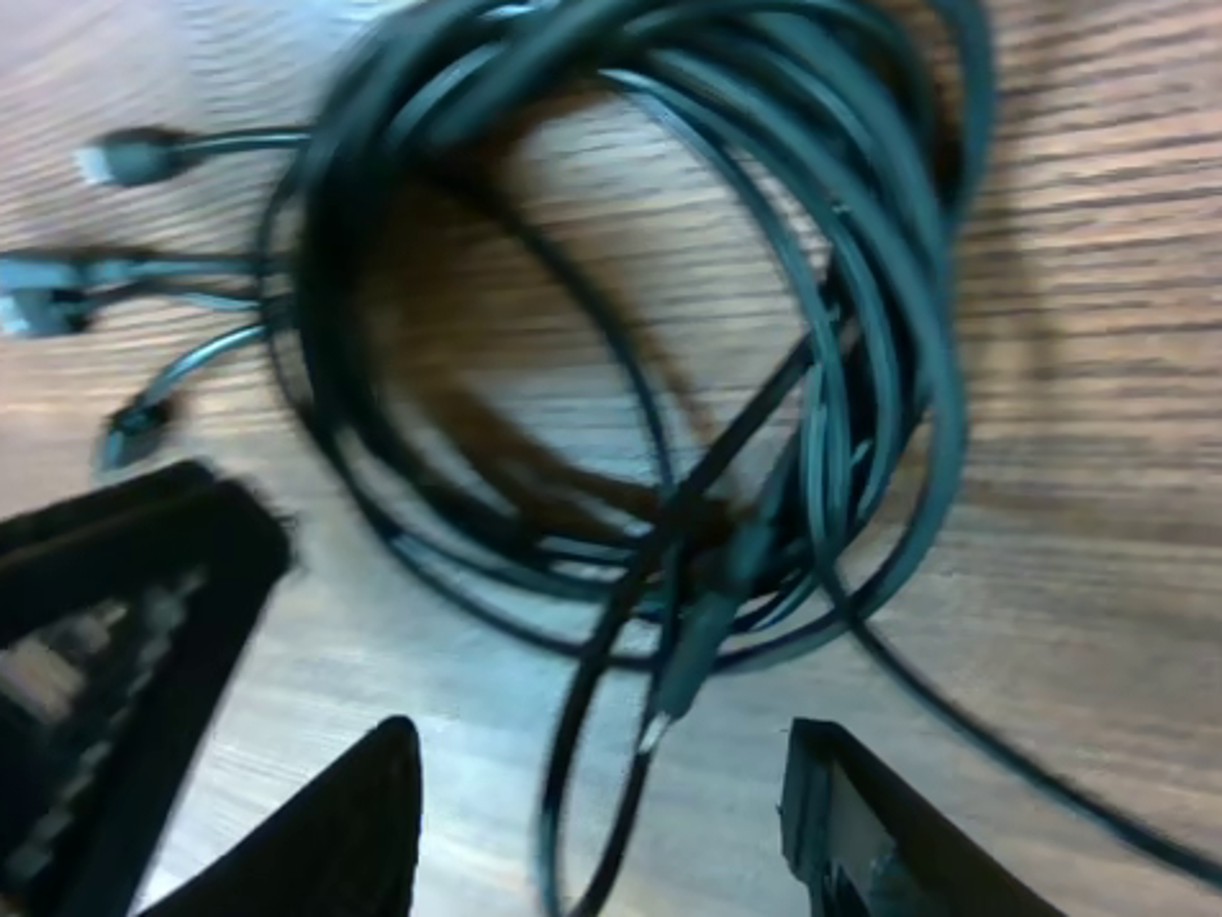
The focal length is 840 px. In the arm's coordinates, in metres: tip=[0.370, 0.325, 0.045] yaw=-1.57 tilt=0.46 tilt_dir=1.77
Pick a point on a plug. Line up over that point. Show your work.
Plug: pixel (137, 157)
Going straight down, the gripper lands at: (732, 565)
Gap right in the image ≈ -0.129 m
Gap up in the image ≈ 0.048 m
Image right, in the arm's axes = (cos(yaw), sin(yaw)) = (cos(-1.57), sin(-1.57)) = (0.001, -1.000)
Image up, in the arm's axes = (-sin(yaw), cos(yaw)) = (1.000, 0.001)
Move = gap right * image right + gap up * image up = -0.129 * (0.001, -1.000) + 0.048 * (1.000, 0.001) = (0.048, 0.129) m
Target = tip + move = (0.370, 0.325) + (0.048, 0.129) = (0.418, 0.454) m
Length of the move = sqrt(0.048^2 + 0.129^2) = 0.138 m
Lined up before moving (within 0.02 m)? 0.138 >= 0.02, so no
